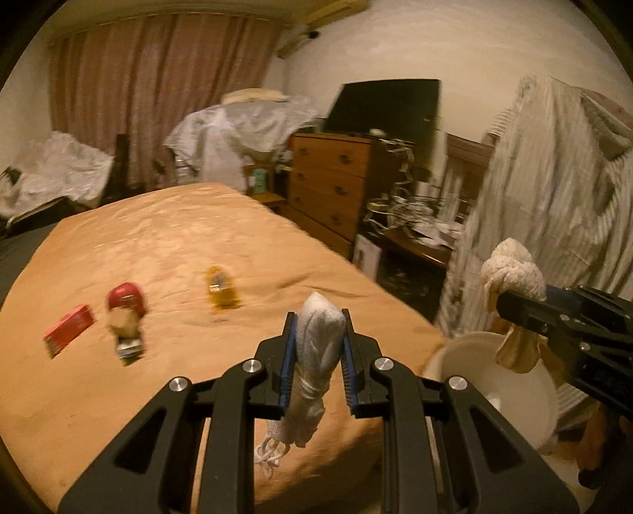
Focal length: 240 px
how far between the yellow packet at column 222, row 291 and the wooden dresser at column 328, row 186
about 119.7 centimetres

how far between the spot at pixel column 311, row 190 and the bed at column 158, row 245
about 119.3 centimetres

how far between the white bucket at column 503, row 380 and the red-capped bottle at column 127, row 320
about 65.6 centimetres

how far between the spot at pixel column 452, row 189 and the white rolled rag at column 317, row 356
about 132.6 centimetres

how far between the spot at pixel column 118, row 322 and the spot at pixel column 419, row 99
about 164.5 centimetres

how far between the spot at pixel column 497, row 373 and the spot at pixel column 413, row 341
about 20.6 centimetres

